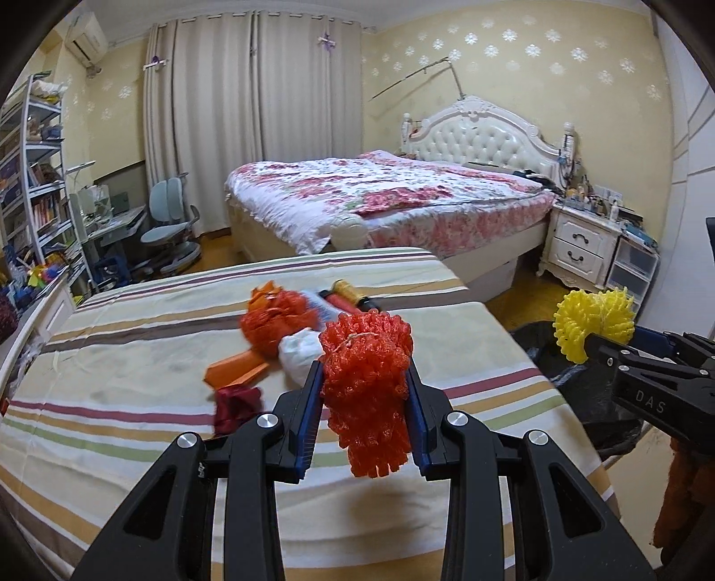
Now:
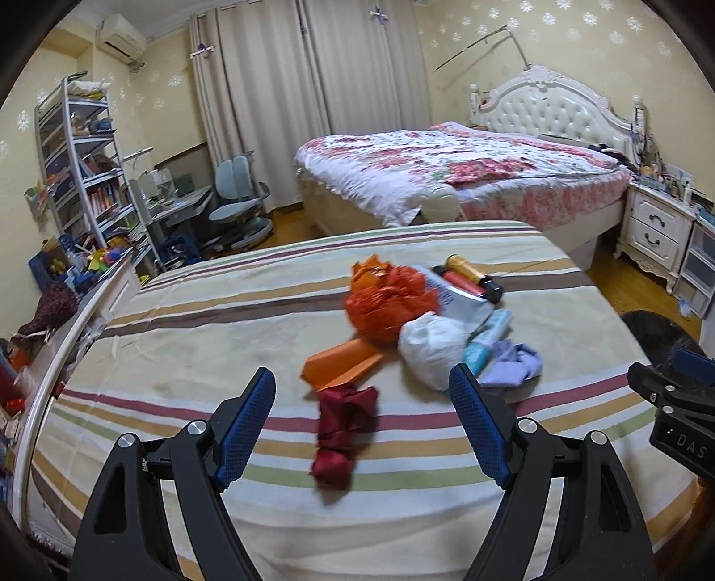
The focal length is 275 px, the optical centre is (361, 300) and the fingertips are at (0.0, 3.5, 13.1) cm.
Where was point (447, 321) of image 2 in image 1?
[318, 334]
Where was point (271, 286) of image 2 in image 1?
[188, 308]
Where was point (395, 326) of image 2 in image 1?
[277, 339]
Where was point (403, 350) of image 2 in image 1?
[281, 358]
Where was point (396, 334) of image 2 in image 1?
[277, 346]
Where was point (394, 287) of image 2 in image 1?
[278, 308]
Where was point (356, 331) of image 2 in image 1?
[250, 345]
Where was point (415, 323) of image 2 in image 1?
[292, 337]
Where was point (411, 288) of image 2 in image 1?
[293, 309]
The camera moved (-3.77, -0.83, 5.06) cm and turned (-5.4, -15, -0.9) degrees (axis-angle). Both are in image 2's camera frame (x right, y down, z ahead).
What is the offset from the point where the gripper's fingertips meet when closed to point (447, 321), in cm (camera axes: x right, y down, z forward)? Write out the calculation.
Match in image 1: (318, 334)
Lens distortion: too large to triangulate
Depth ≈ 19.6 cm
Right of the camera ≈ 6.4 cm
Down from the camera ≈ 1.5 cm
From the fingertips = (right, down, depth) - fingertips = (6.4, 1.5, 19.6) - (0.0, 3.5, 13.1) = (6.4, -2.0, 6.5) cm
Between the fingers? no
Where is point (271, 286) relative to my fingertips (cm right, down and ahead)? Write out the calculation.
Match in image 1: (188, 308)
Lens distortion: too large to triangulate
Depth ≈ 34.7 cm
Right of the camera ≈ -11.8 cm
Down from the camera ≈ -1.8 cm
From the fingertips = (right, down, depth) - fingertips = (-11.8, -1.8, 34.7) - (0.0, 3.5, 13.1) = (-11.8, -5.3, 21.6) cm
Between the fingers? no
